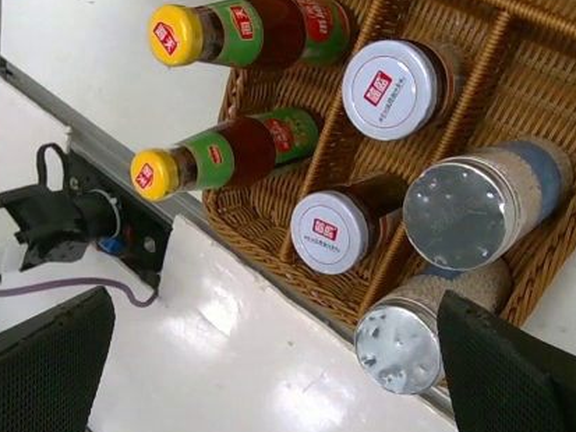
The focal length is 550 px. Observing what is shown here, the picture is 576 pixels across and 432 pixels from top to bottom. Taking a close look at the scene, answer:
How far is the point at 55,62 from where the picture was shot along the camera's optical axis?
0.702 metres

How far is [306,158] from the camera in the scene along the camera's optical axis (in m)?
0.466

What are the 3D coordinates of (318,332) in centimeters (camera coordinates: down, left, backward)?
(11.9, -3.1, -55.4)

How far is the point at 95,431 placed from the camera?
90.2cm

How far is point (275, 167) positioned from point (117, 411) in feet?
1.939

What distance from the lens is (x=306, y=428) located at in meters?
0.601

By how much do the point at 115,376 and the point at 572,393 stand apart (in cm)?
82.7

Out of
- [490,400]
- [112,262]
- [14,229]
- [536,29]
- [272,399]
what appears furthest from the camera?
[112,262]

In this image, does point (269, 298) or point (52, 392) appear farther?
point (269, 298)

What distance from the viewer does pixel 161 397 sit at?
0.756 metres

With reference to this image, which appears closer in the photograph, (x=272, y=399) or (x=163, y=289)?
(x=272, y=399)

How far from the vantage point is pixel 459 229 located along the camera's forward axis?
278mm

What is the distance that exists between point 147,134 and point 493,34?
0.415 m

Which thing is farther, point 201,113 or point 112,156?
point 112,156

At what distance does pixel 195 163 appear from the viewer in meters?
0.367

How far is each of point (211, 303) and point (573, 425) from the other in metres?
0.585

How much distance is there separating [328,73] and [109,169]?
34.7 cm

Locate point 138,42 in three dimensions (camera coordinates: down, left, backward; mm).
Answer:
(-189, 162, -604)

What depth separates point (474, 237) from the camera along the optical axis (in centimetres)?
27.4

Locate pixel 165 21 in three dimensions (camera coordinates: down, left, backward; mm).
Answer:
(-107, 67, -305)

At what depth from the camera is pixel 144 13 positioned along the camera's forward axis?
0.587 meters

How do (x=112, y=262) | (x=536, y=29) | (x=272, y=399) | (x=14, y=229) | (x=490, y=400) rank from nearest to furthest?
(x=490, y=400) < (x=536, y=29) < (x=14, y=229) < (x=272, y=399) < (x=112, y=262)

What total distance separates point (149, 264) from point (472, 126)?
0.437 metres
